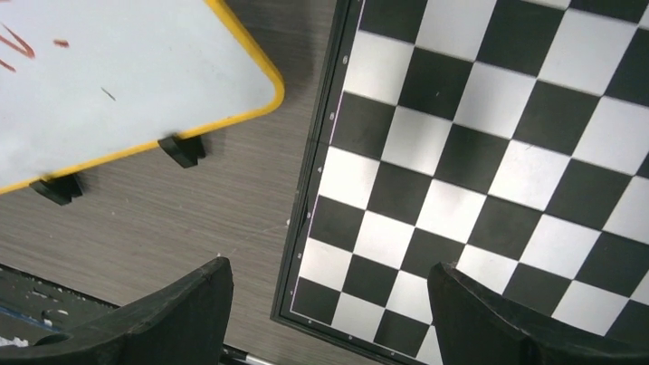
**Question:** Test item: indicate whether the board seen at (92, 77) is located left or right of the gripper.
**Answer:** left

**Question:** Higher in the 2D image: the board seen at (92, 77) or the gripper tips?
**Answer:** the board seen at (92, 77)

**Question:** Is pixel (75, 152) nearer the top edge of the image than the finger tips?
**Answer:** yes

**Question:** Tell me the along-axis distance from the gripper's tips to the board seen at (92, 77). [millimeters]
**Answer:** 131 millimeters

